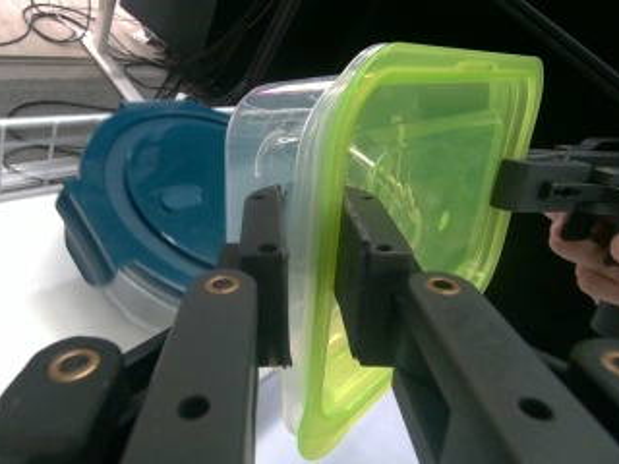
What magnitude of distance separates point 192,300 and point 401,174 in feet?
0.429

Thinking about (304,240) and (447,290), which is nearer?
(447,290)

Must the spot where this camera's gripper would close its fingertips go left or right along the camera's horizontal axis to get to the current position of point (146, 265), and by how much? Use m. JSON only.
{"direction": "left", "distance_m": 0.066}

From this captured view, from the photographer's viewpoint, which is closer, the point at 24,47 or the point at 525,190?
the point at 525,190

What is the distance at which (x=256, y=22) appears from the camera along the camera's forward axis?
149.8 cm

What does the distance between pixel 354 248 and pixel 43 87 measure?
1963 mm

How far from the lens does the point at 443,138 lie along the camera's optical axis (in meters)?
0.186

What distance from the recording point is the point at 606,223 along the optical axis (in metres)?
0.229

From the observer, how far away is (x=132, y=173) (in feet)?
0.653

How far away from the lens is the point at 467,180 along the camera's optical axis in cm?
20.2

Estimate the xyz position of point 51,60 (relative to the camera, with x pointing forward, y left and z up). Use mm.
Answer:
(1743, 1125, 746)

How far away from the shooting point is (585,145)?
0.794ft

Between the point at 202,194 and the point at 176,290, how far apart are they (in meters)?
0.061

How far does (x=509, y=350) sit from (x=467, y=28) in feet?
4.685

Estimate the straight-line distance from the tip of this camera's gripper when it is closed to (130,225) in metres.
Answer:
0.107

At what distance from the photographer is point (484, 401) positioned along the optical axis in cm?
5.6

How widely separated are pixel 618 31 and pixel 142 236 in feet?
4.507

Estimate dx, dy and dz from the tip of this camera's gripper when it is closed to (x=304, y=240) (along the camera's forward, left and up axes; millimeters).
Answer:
(-3, -1, -7)

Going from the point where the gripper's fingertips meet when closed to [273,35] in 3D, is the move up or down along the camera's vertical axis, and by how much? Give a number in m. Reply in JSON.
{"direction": "up", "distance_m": 0.667}

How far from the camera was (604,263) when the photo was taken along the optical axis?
230 millimetres

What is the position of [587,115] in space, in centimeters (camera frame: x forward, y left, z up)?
(117.4, -74.3, 31.5)

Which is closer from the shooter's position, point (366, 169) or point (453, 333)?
point (453, 333)

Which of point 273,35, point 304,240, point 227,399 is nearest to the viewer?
point 227,399

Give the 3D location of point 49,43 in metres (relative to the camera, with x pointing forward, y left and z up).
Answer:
(1.798, 1.170, 0.849)

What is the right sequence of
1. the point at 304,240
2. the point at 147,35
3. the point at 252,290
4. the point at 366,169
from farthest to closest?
1. the point at 147,35
2. the point at 366,169
3. the point at 304,240
4. the point at 252,290

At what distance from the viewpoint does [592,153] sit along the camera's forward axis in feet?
0.756

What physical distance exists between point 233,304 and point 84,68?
2.162 m
